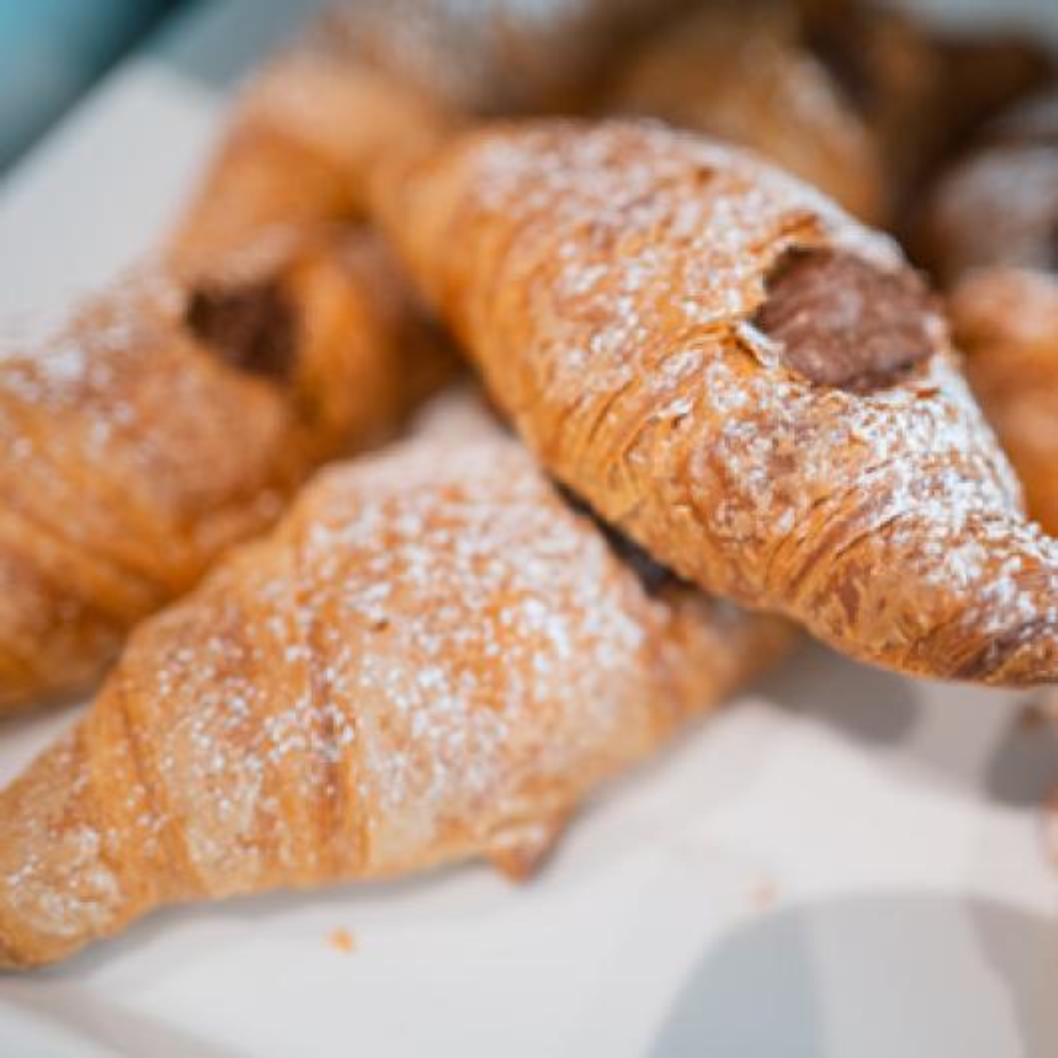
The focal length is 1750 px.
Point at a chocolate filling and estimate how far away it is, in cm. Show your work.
Position in the image: (847, 320)
Endpoints: (769, 294), (931, 346)
Size in the image = √((931 − 769)² + (346 − 294)²) = 170 px
True size ≈ 2.6 cm
Distance = focal length × true size / size in the image = 1750 × 2.6 / 170 = 26.8 cm
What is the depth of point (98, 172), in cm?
35.8
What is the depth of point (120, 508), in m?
0.290
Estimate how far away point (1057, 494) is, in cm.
27.6
